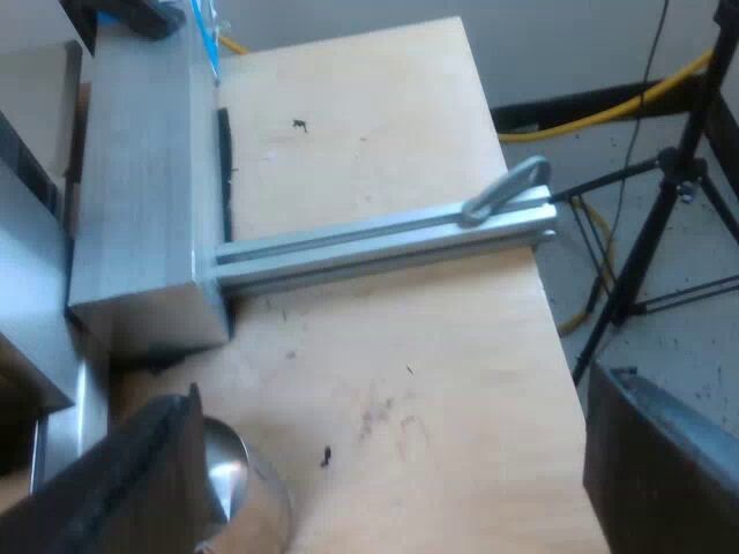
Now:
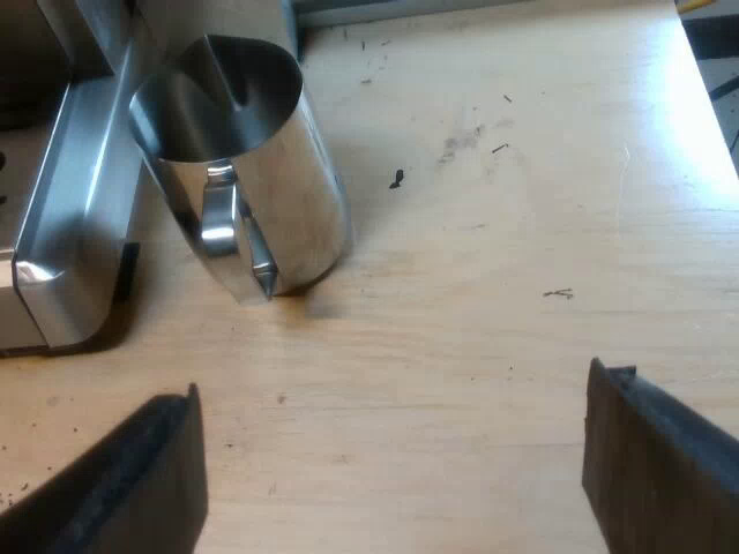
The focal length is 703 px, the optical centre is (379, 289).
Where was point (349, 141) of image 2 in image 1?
[282, 418]
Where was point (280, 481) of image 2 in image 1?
out of view
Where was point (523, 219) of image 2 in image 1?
[431, 494]
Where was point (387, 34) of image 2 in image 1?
[304, 302]
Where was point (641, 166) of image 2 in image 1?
[517, 436]
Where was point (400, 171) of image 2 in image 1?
[327, 448]
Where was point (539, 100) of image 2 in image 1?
[434, 370]
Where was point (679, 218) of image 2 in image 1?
[549, 487]
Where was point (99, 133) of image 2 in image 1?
hidden
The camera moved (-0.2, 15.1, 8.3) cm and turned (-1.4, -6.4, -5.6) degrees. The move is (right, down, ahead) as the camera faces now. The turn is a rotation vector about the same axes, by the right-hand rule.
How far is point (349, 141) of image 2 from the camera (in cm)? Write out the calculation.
Same point in image 1: (282, 418)
Lens distortion: small
Without the rotation = (282, 418) rotated by (1.4, 6.4, 5.6) degrees = (350, 393)
Shift in y = 393 − 141 = 252 px
Pixels from centre = 393 − 289 = 104 px
Depth = (focal length × move down − pixels from centre × move ahead) ÷ shift = (703 × 15.1 − 104 × 8.3) ÷ 252 = (10615.3 − 863.2) ÷ 252 = 9752.1 ÷ 252 = 38.7 cm
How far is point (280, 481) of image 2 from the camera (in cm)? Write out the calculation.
Same point in image 1: out of view, so can't triangulate
Estimated depth ≈ 28.3 cm
